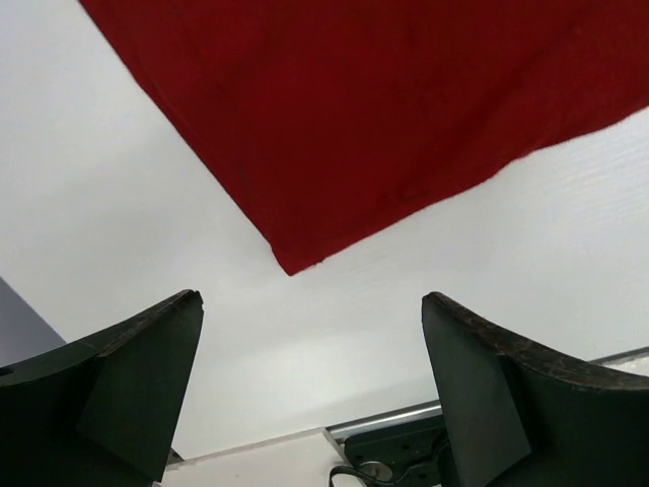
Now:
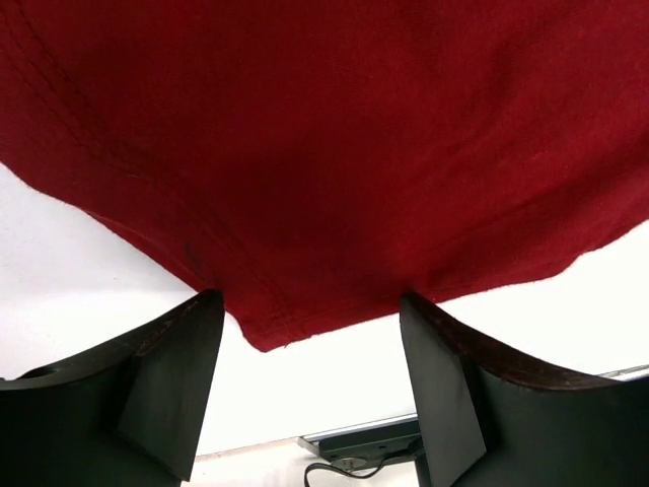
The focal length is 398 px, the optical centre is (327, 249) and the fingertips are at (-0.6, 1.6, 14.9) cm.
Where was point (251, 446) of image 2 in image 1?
[280, 438]
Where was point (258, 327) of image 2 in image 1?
[284, 246]
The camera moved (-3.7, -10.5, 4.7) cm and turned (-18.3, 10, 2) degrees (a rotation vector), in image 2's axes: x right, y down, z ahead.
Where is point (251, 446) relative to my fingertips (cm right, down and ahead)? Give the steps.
Same point in image 1: (280, 438)
Lens distortion: small
Without the rotation = (280, 438) rotated by (18.3, -10, -2) degrees = (219, 305)
Disparity in y = 305 − 446 = -141 px
Pixels from centre = 305 − 249 = 56 px
Depth = (focal length × move down − pixels from centre × move ahead) / disparity = (398 × (-10.5) − 56 × 4.7) / (-141) = (-4179 − 263.2) / (-141) = -4442.2 / (-141) = 31.5 cm
Right of the camera ≈ -6.0 cm
Down from the camera ≈ 15.8 cm
Offset = (right, down, depth) − fingertips = (-6.0, 15.8, 31.5) − (-0.6, 1.6, 14.9) = (-5.4, 14.2, 16.6) cm
Is that point where the fingertips would close? no
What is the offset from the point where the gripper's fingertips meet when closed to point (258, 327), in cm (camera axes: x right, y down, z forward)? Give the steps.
Same point in image 1: (284, 246)
Lens distortion: small
Without the rotation = (284, 246) rotated by (18.3, -10, -2) degrees = (204, 114)
Disparity in y = 114 − 327 = -213 px
Pixels from centre = 114 − 249 = -135 px
Depth = (focal length × move down − pixels from centre × move ahead) / disparity = (398 × (-10.5) − (-135) × 4.7) / (-213) = (-4179 − (-634.5)) / (-213) = -3544.5 / (-213) = 16.6 cm
Right of the camera = (x − centre x) × depth / focal length = (258 − 327) × 16.6 / 398 = -2.9 cm
Down from the camera = (y − centre y) × depth / focal length = (327 − 249) × 16.6 / 398 = 3.3 cm
Offset = (right, down, depth) − fingertips = (-2.9, 3.3, 16.6) − (-0.6, 1.6, 14.9) = (-2.3, 1.7, 1.7) cm
Is that point where the fingertips would close? no
